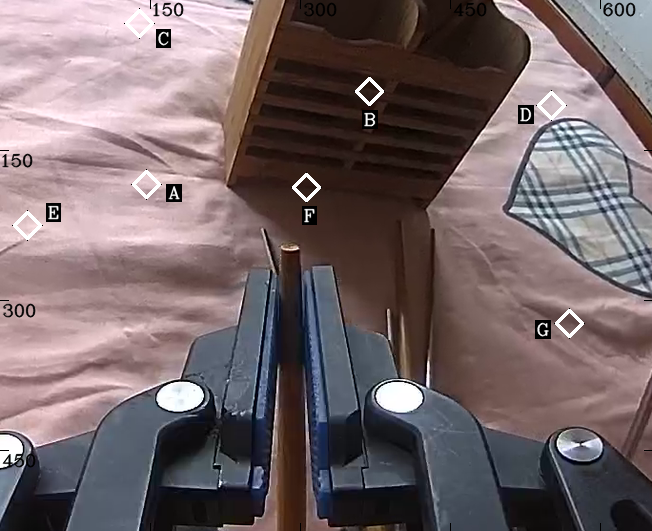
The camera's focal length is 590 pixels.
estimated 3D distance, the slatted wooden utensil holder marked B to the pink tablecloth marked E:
19 cm.
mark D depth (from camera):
54 cm.
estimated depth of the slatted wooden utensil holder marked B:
30 cm.
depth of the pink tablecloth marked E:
27 cm.
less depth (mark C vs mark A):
Mark A.
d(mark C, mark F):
18 cm.
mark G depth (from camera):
37 cm.
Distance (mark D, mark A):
41 cm.
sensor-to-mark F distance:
36 cm.
